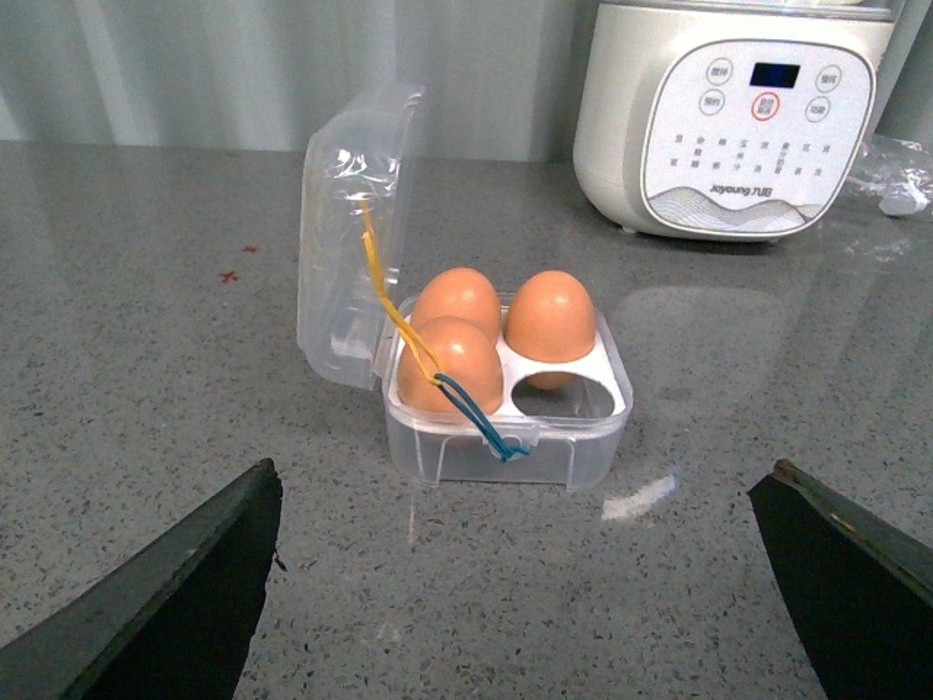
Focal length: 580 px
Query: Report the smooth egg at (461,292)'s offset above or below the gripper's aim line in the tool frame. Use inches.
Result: down: 1.3 in
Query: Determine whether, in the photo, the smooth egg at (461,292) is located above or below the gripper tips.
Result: above
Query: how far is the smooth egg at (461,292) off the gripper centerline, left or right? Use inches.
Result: left: 0.4 in
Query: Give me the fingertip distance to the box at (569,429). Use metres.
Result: 0.117 m
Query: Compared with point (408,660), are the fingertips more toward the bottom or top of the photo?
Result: top
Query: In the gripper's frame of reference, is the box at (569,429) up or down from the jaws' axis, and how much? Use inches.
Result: down: 2.4 in
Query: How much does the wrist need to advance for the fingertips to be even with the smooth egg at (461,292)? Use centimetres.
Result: 15.7 cm
